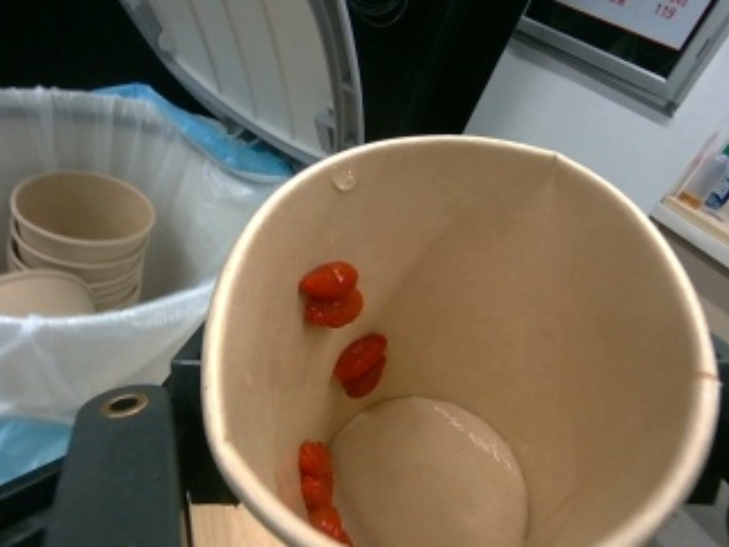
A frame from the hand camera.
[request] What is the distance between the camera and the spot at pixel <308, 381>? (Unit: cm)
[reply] 11.5 cm
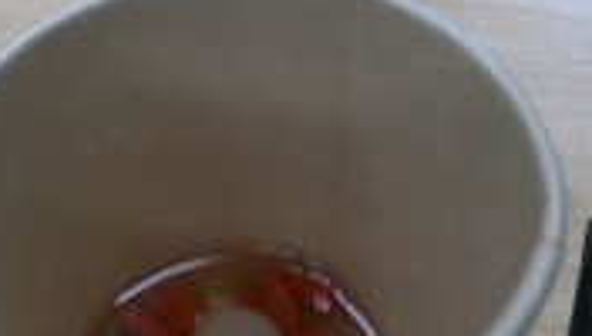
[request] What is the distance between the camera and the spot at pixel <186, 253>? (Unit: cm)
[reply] 13.3 cm
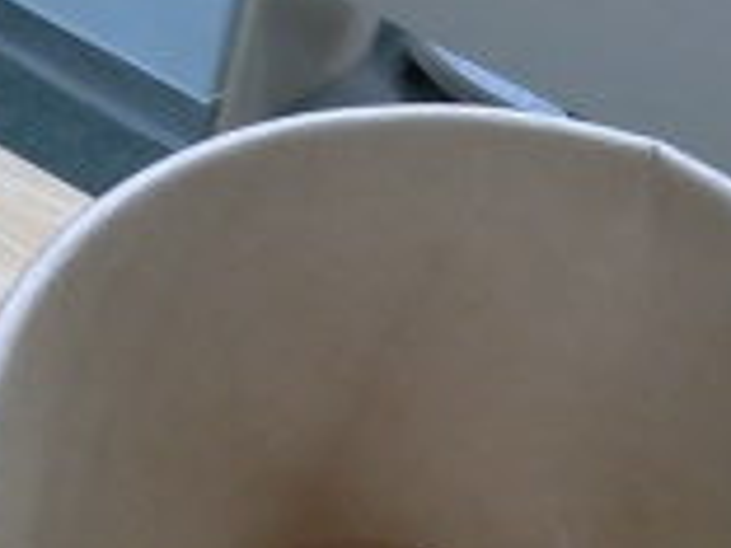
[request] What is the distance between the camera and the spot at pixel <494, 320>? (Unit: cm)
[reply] 11.3 cm
